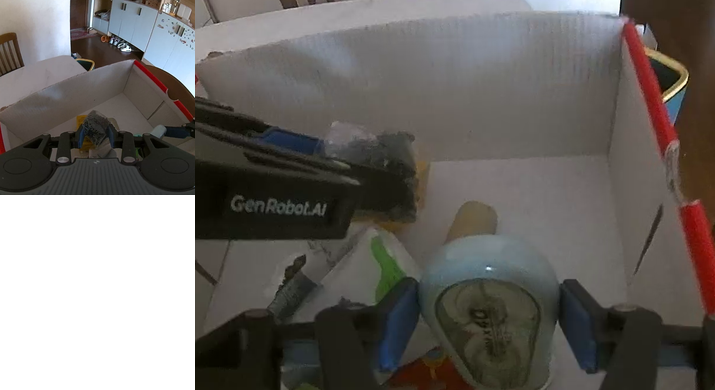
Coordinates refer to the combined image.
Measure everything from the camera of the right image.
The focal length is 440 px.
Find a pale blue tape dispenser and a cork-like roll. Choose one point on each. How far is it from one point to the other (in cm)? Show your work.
Pale blue tape dispenser: pixel (489, 303), depth ≈ 12.9 cm
Cork-like roll: pixel (474, 219), depth ≈ 25.1 cm
Gap across the image ≈ 1.8 cm
Depth gap = 25.1 - 12.9 = 12.2 cm
Total distance = √(gap across the image² + depth gap²) = √(1.8² + 12.2²) = 12.3 cm
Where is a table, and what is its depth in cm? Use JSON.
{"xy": [354, 12], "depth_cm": 46.4}
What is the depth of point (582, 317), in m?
0.109
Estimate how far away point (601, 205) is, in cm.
27.1
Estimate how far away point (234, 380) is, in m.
0.058
